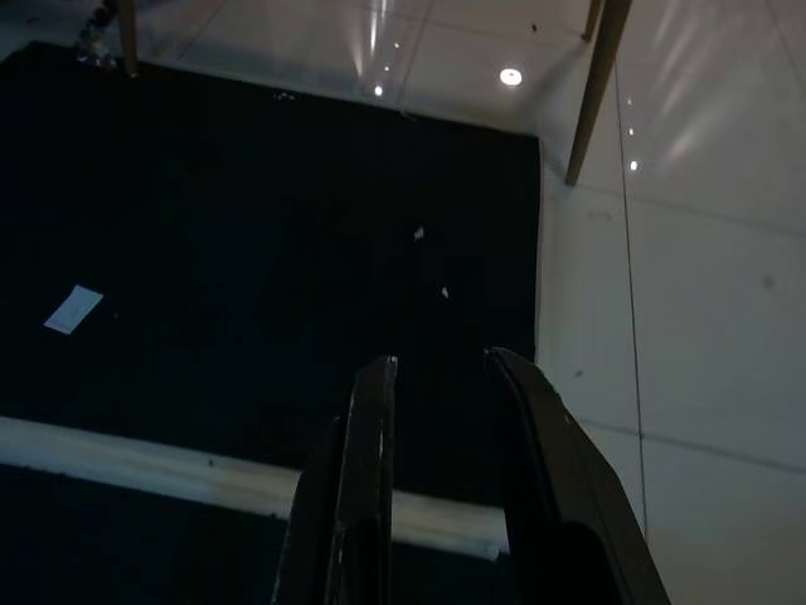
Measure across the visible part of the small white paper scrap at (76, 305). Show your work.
Physical size: about 8.3 cm
Opposite edges: (56, 330), (90, 290)
Apparent size = sqrt((90 - 56)^2 + (330 - 290)^2) = 52 px
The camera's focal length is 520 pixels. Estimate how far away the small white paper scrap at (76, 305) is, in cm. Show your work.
Distance from the camera = focal length * physical size / apparent size = 520 * 8.3 / 52 = 83.0 cm
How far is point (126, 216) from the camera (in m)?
0.983
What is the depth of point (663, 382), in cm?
88.1
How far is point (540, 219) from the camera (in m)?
1.061
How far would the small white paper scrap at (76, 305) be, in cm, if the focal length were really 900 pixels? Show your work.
Distance from the camera = focal length * physical size / apparent size = 900 * 8.3 / 52 = 143.7 cm
